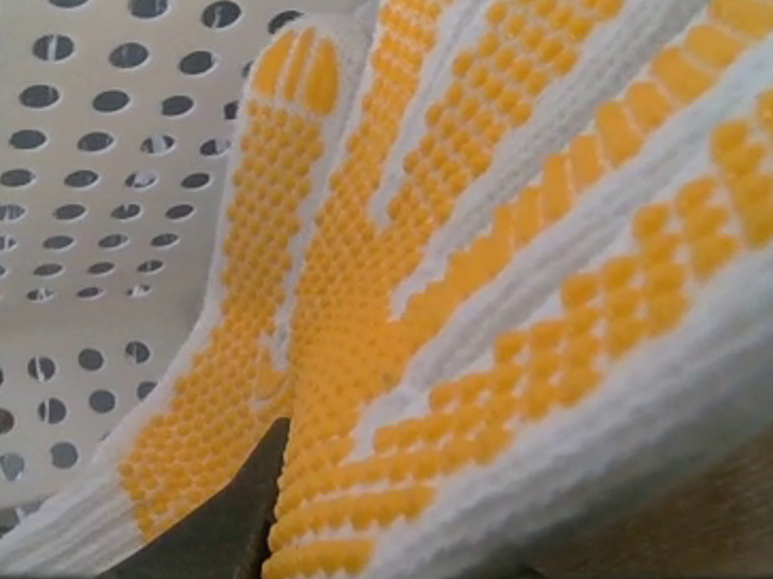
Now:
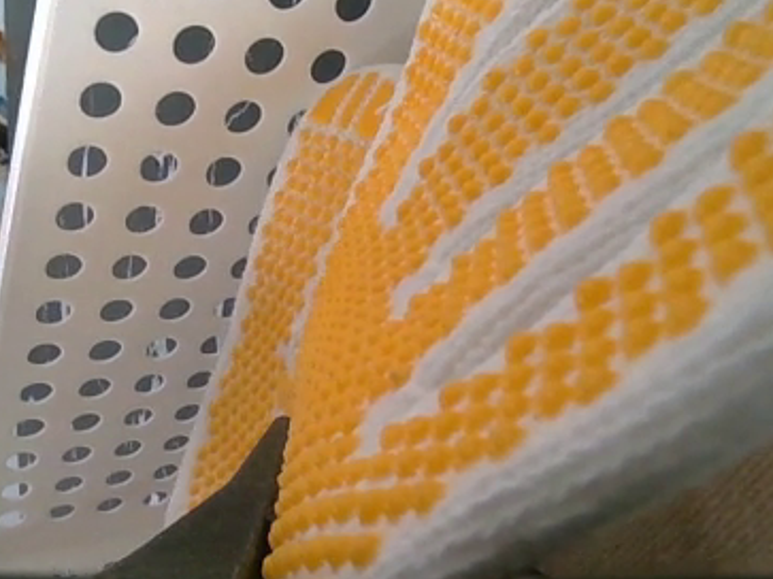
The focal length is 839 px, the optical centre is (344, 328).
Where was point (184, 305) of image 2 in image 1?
[185, 100]
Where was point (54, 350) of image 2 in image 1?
[38, 134]
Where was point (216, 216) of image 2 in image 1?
[232, 5]
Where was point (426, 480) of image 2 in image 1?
moved
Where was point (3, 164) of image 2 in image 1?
out of view
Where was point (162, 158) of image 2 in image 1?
out of view
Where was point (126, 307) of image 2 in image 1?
[121, 96]
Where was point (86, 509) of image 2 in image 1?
[64, 294]
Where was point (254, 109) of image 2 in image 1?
out of view
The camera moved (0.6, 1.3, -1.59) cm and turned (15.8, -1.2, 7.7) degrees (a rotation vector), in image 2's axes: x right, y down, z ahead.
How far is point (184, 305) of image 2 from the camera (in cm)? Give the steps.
In image 1: (185, 100)
Lens distortion: small
Corrected for the turn = (185, 100) rotated by (-15.8, 1.2, -7.7) degrees = (195, 358)
Disparity in y = 358 - 305 = 53 px
Pixels from centre = 358 - 328 = 30 px
Depth = (focal length × move down - pixels from centre × move ahead) / disparity = (839 × 1.3 - 30 × (-1.59)) / 53 = (1090.7 - (-47.7)) / 53 = 1138.4 / 53 = 21.5 cm
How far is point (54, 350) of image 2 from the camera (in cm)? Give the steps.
In image 1: (38, 134)
Lens distortion: small
Corrected for the turn = (38, 134) rotated by (-15.8, 1.2, -7.7) degrees = (56, 409)
Disparity in y = 409 - 350 = 59 px
Pixels from centre = 409 - 328 = 81 px
Depth = (focal length × move down - pixels from centre × move ahead) / disparity = (839 × 1.3 - 81 × (-1.59)) / 59 = (1090.7 - (-128.79)) / 59 = 1219.49 / 59 = 20.7 cm
